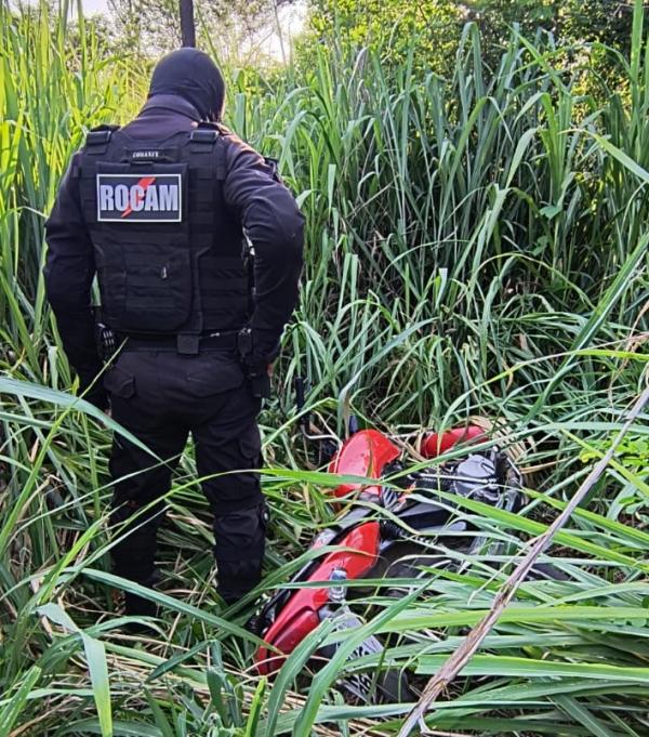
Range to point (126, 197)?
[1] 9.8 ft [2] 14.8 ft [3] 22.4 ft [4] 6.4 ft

[1] 9.8 ft

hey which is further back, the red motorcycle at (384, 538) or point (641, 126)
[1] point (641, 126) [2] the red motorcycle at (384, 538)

[1] point (641, 126)

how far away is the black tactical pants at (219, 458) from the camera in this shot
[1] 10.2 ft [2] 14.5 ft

[1] 10.2 ft

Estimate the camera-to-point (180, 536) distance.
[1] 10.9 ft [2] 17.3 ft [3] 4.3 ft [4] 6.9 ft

[1] 10.9 ft

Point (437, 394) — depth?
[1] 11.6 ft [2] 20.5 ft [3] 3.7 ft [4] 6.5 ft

[1] 11.6 ft

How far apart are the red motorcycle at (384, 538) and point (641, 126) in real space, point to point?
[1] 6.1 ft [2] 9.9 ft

[1] 6.1 ft

